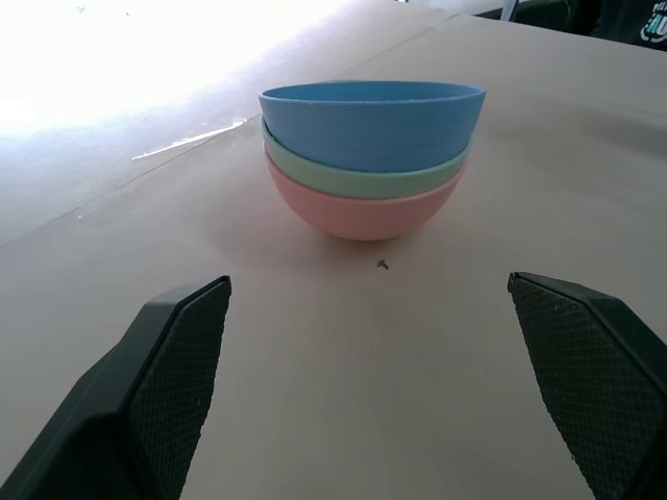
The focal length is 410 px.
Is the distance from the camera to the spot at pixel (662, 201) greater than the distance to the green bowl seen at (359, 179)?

yes

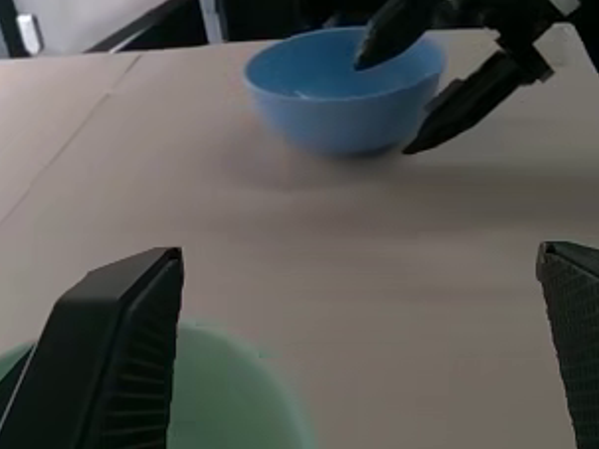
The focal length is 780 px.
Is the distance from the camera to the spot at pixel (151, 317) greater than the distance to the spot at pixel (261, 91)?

no

